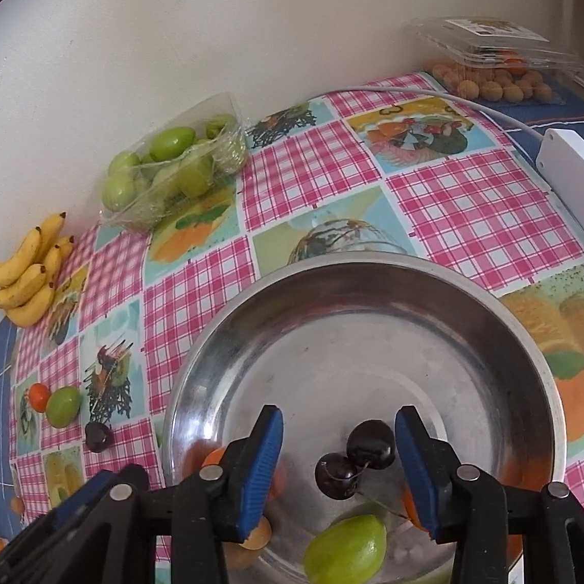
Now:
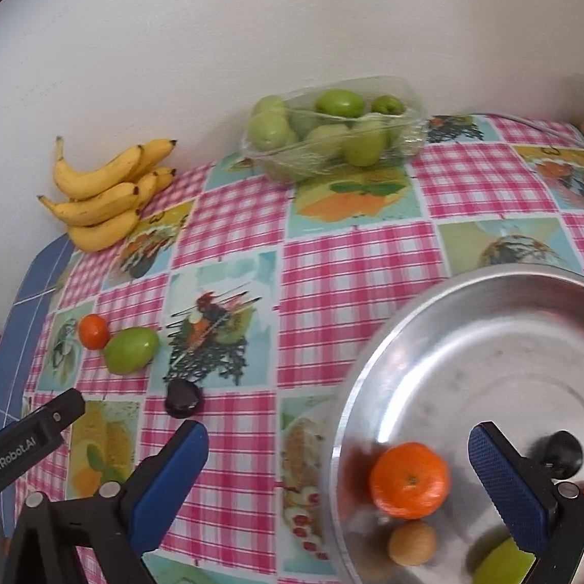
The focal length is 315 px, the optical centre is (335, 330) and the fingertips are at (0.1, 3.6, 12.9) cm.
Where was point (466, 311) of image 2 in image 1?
[261, 320]
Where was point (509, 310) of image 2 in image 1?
[309, 306]
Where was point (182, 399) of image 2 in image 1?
[95, 438]
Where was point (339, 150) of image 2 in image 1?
[175, 189]
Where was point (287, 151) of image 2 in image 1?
[136, 204]
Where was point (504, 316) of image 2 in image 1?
[305, 313]
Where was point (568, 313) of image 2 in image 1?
[374, 293]
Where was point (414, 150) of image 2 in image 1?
[237, 165]
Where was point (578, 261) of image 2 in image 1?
[402, 226]
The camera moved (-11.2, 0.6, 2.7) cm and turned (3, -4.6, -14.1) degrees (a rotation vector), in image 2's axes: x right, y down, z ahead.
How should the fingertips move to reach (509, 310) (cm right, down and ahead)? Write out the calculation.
In image 1: (309, 306)
Lens distortion: too large to triangulate
Estimated depth: about 18.1 cm
Right of the camera: about 11.2 cm
Down from the camera: about -1.3 cm
From the fingertips = (right, down, depth) - fingertips = (11.2, -1.3, 18.1) - (0.1, 3.6, 12.9) = (11.1, -4.9, 5.2) cm
Between the fingers? no
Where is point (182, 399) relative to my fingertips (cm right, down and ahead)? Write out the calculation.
In image 1: (95, 438)
Lens distortion: too large to triangulate
Estimated depth: about 19.5 cm
Right of the camera: about -10.6 cm
Down from the camera: about 4.7 cm
From the fingertips = (right, down, depth) - fingertips = (-10.6, 4.7, 19.5) - (0.1, 3.6, 12.9) = (-10.7, 1.1, 6.6) cm
Between the fingers? no
